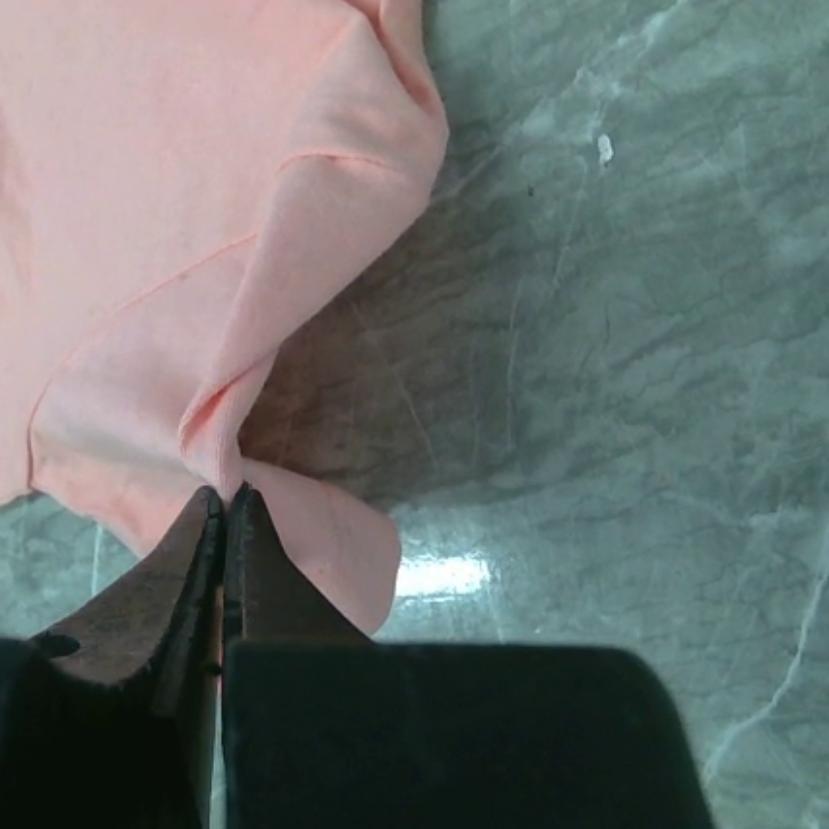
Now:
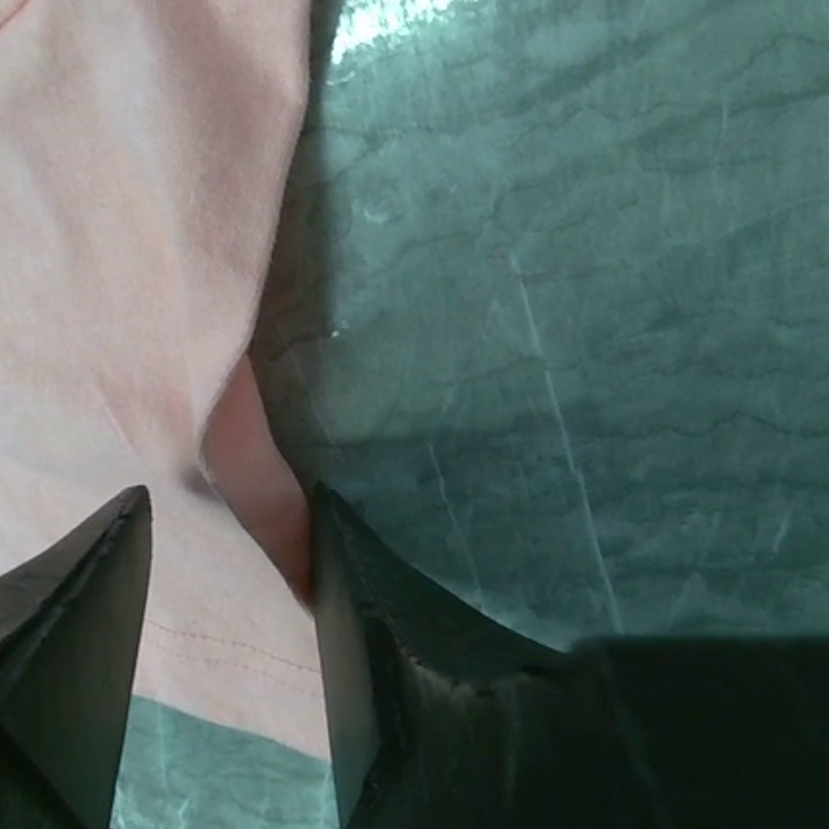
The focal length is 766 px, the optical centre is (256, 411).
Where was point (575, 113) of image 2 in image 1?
[511, 509]
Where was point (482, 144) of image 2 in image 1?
[468, 516]
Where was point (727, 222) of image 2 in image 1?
[577, 565]
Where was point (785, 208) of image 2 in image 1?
[600, 562]
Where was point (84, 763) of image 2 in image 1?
on the gripper
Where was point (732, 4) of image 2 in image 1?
[572, 479]
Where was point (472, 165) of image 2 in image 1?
[463, 524]
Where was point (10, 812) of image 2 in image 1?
on the gripper
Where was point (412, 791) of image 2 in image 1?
on the gripper
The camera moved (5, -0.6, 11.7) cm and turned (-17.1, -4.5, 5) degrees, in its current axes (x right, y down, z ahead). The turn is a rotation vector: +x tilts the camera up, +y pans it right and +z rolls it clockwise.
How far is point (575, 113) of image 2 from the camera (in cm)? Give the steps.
Same point in image 1: (511, 509)
Lens distortion: small
Corrected for the turn = (511, 509) rotated by (17.1, 4.5, -5) degrees = (581, 252)
Parallax in y = 252 − 113 = 139 px
Pixels from centre = 252 − 411 = -159 px
Depth = (focal length × move down − pixels from centre × move ahead) / parallax = (766 × (-0.6) − (-159) × 11.7) / 139 = (-459.6 − (-1860.3)) / 139 = 1400.7 / 139 = 10.1 cm
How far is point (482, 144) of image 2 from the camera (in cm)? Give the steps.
Same point in image 1: (468, 516)
Lens distortion: small
Corrected for the turn = (468, 516) rotated by (17.1, 4.5, -5) degrees = (535, 263)
Parallax in y = 263 − 144 = 119 px
Pixels from centre = 263 − 411 = -148 px
Depth = (focal length × move down − pixels from centre × move ahead) / parallax = (766 × (-0.6) − (-148) × 11.7) / 119 = (-459.6 − (-1731.6)) / 119 = 1272 / 119 = 10.7 cm
